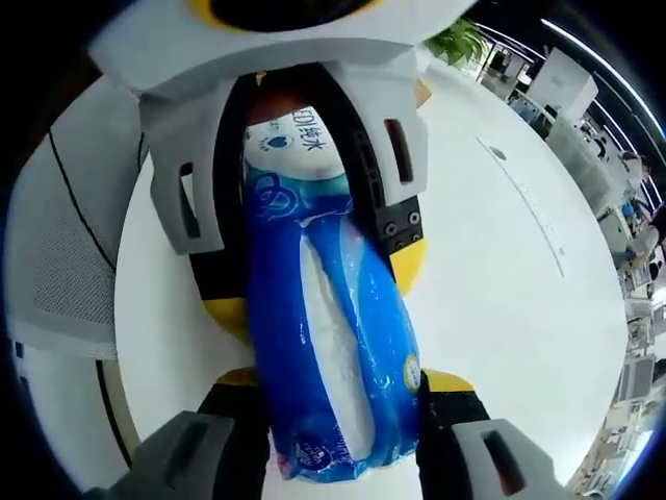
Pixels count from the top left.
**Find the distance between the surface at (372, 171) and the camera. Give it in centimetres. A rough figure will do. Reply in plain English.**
7 centimeters from the camera.

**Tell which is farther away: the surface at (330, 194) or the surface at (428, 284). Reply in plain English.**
the surface at (428, 284)

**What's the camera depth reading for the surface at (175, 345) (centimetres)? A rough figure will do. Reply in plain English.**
It's 13 centimeters away.

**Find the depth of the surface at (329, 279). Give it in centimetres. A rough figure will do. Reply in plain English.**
Around 8 centimeters.

